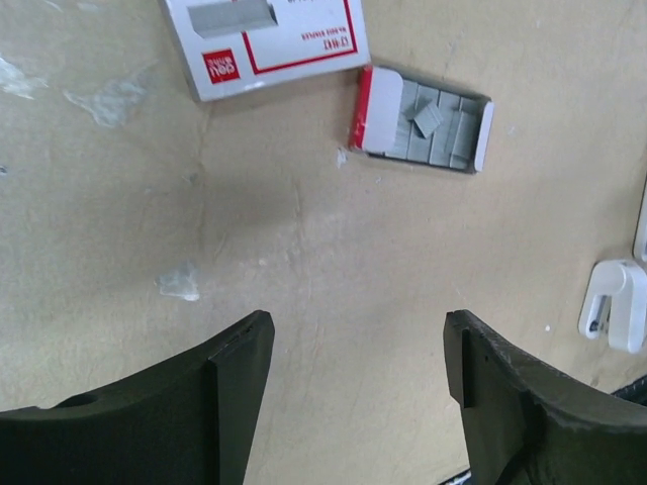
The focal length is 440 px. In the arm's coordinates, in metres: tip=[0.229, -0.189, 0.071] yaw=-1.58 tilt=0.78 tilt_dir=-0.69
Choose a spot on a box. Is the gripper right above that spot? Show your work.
Box: at (256, 44)
Going straight down, the gripper lands at: (296, 272)
Offset right in the picture ≈ -0.019 m
Offset up in the picture ≈ 0.092 m
Picture right, in the arm's axes = (cos(yaw), sin(yaw)) = (cos(-1.58), sin(-1.58)) = (-0.009, -1.000)
Picture up, in the arm's axes = (-sin(yaw), cos(yaw)) = (1.000, -0.009)
Move = offset right × picture right + offset up × picture up = -0.019 × (-0.009, -1.000) + 0.092 × (1.000, -0.009) = (0.092, 0.018) m
New position = tip + move = (0.229, -0.189) + (0.092, 0.018) = (0.321, -0.171) m
Length of the move = √(0.092² + 0.018²) = 0.094 m
Lined up (within 0.02 m)? 0.094 ≥ 0.02, so no
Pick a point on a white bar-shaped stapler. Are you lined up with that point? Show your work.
White bar-shaped stapler: at (614, 312)
Going straight down, the gripper lands at: (296, 272)
Offset right in the picture ≈ 0.234 m
Offset up in the picture ≈ -0.064 m
Picture right, in the arm's axes = (cos(yaw), sin(yaw)) = (cos(-1.58), sin(-1.58)) = (-0.009, -1.000)
Picture up, in the arm's axes = (-sin(yaw), cos(yaw)) = (1.000, -0.009)
Move = offset right × picture right + offset up × picture up = 0.234 × (-0.009, -1.000) + (-0.064) × (1.000, -0.009) = (-0.066, -0.233) m
New position = tip + move = (0.229, -0.189) + (-0.066, -0.233) = (0.163, -0.422) m
Length of the move = √((-0.066)² + (-0.233)²) = 0.242 m
Lined up (within 0.02 m)? 0.242 ≥ 0.02, so no
